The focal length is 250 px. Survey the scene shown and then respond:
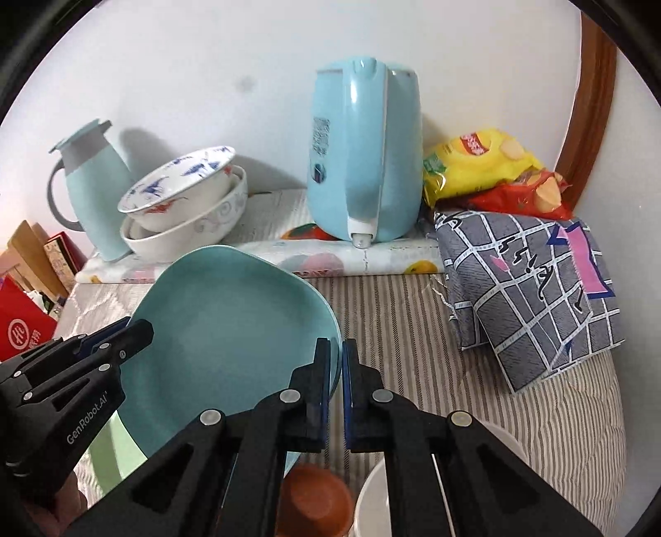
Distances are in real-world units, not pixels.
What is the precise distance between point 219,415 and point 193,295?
0.392 ft

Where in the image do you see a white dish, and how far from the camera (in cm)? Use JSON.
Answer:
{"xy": [376, 496], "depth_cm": 11.0}

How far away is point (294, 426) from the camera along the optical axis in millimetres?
69

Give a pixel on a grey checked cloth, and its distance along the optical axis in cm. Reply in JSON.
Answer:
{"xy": [529, 289], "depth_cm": 20.4}

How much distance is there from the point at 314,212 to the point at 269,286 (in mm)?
177

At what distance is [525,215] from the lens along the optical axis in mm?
245

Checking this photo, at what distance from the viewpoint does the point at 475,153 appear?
0.902 ft

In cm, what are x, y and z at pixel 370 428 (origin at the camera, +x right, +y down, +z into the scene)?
(1.1, 4.5, 6.7)

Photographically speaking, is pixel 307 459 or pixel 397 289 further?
pixel 397 289

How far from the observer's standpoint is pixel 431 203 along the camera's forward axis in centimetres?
30.7

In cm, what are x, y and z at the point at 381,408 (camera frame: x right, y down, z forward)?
(1.4, 4.0, 7.2)

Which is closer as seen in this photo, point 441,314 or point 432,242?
point 441,314

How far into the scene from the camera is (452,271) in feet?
0.744

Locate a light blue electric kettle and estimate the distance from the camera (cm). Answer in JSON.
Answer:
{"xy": [364, 153], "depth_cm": 16.7}

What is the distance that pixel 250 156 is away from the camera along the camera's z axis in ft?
1.172

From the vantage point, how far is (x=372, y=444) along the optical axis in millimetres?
65

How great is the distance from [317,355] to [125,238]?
295 millimetres

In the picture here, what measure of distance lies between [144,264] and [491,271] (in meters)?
0.421

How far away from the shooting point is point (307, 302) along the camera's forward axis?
5.74 inches

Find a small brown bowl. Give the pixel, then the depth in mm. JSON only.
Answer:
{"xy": [318, 500], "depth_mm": 140}

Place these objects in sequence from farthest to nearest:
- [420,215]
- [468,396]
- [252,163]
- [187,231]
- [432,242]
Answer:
[252,163]
[420,215]
[432,242]
[187,231]
[468,396]
